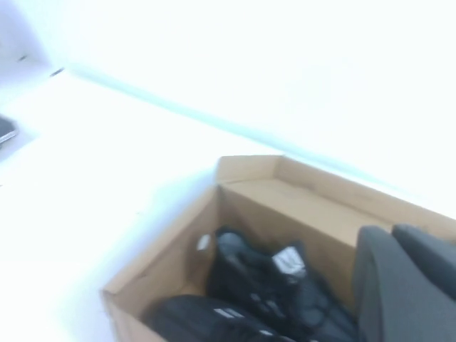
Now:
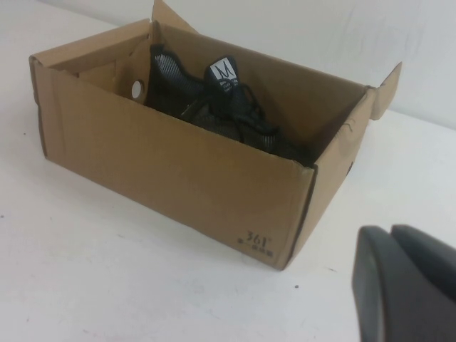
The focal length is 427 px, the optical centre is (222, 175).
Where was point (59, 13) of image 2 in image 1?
[125, 94]
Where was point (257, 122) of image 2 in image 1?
[328, 318]
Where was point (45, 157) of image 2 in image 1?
out of view
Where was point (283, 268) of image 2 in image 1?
out of view
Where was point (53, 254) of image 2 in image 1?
out of view
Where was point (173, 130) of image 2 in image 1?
out of view
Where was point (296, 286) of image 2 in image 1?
out of view
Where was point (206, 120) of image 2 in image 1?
[274, 311]
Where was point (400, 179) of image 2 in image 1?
out of view
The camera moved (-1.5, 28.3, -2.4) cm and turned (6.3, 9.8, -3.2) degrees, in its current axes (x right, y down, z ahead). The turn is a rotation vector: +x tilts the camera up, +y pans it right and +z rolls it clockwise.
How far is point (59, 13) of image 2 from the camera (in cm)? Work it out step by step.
Same point in image 1: (125, 94)
Lens distortion: small
Corrected for the turn = (125, 94) rotated by (-6.3, -9.8, 3.2) degrees = (50, 131)
Disparity in y = 131 - 13 = 118 px
Pixels from centre = 131 - 175 = -44 px
Depth = (focal length * move down - pixels from centre * move ahead) / disparity = (427 * 28.3 - (-44) * (-2.4)) / 118 = (12084.1 - 105.6) / 118 = 11978.5 / 118 = 101.5 cm
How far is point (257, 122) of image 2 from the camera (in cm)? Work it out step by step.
Same point in image 1: (328, 318)
Lens distortion: small
Corrected for the turn = (328, 318) rotated by (-6.3, -9.8, 3.2) degrees = (246, 372)
Disparity in y = 372 - 122 = 250 px
Pixels from centre = 372 - 175 = 197 px
Depth = (focal length * move down - pixels from centre * move ahead) / disparity = (427 * 28.3 - 197 * (-2.4)) / 250 = (12084.1 - (-472.8)) / 250 = 12556.9 / 250 = 50.2 cm
